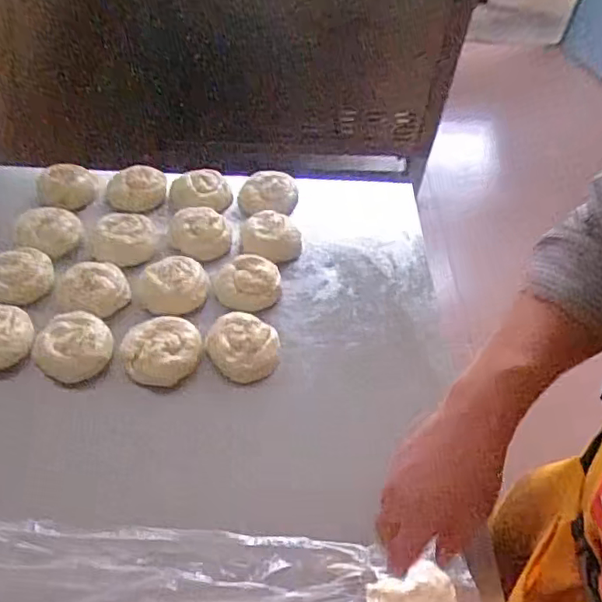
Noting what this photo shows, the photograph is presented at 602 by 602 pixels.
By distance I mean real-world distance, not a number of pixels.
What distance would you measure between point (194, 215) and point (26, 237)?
0.747 ft

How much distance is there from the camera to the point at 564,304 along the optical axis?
420 mm

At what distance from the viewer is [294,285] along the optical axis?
2.532 ft

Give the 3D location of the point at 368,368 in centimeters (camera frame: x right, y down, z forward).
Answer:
(8.9, 8.9, 76.0)

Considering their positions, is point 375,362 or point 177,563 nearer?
point 177,563

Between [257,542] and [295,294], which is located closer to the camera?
[257,542]

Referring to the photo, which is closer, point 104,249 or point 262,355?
point 262,355

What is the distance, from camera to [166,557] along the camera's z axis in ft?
1.783

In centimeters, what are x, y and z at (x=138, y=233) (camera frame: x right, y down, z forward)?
(-22.2, -9.2, 78.9)

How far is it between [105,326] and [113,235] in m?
0.154

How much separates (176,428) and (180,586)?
0.336m

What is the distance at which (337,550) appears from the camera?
56.2 centimetres

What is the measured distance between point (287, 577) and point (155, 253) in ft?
1.459

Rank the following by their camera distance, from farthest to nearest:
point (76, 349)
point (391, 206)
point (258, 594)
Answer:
1. point (391, 206)
2. point (76, 349)
3. point (258, 594)

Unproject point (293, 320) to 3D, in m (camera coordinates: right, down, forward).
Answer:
(-0.009, 0.024, 0.733)

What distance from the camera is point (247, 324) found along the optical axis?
0.691m

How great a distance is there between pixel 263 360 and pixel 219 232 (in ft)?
0.718

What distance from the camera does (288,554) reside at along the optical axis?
1.830 feet

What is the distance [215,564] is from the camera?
546 millimetres

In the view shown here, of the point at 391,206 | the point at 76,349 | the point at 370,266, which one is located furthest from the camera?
the point at 391,206

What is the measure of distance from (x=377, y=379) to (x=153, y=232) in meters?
0.368

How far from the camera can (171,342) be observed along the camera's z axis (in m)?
0.672

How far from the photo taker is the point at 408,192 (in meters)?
0.979
